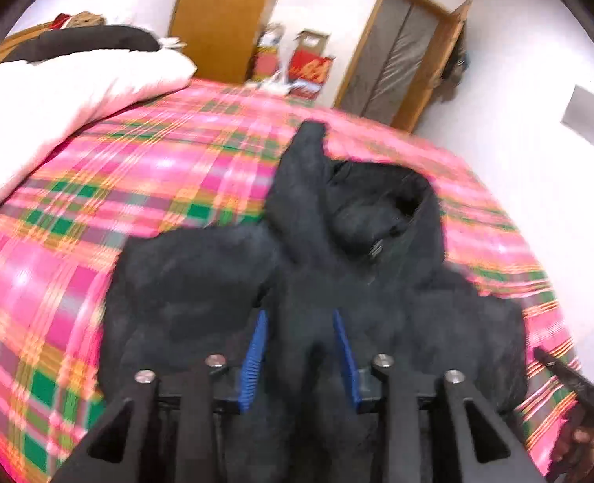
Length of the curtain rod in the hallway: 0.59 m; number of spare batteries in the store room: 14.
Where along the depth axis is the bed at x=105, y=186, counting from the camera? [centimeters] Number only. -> 27.3
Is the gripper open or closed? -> It appears open.
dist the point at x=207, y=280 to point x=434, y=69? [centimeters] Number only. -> 233.0
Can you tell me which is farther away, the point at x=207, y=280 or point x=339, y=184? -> point x=339, y=184
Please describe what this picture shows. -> A dark garment lies spread on a brightly coloured plaid bed cover, with black gripper parts in the foreground and a doorway in the background.
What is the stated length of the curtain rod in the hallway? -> The stated length of the curtain rod is 0.59 m.
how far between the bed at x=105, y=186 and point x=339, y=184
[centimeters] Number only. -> 35.0
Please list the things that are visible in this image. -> Dark garment, plaid cover, pale bedding, gripper parts, boxes, door, wall.
